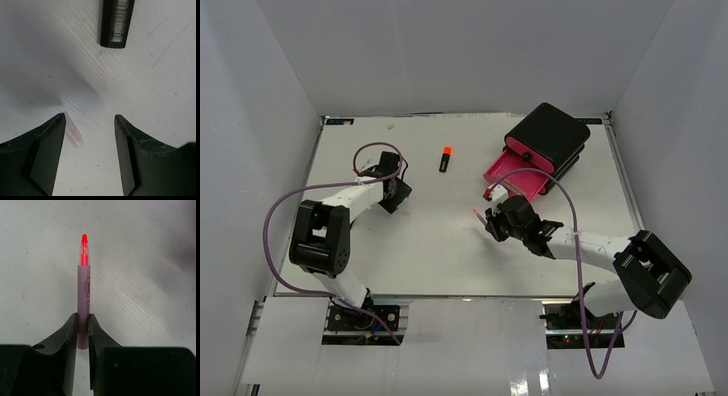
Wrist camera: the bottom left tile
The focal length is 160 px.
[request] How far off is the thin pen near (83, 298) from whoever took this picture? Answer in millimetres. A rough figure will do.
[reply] The camera is separated from the thin pen near (83, 298) by 137 mm.
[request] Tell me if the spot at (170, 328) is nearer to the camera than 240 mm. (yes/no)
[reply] Yes
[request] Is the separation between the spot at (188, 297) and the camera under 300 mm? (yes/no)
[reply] Yes
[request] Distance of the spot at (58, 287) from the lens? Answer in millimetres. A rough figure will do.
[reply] The camera sees the spot at (58, 287) at a depth of 195 mm.
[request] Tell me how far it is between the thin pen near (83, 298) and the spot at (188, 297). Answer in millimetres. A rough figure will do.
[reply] Taking depth into account, the thin pen near (83, 298) and the spot at (188, 297) are 129 mm apart.
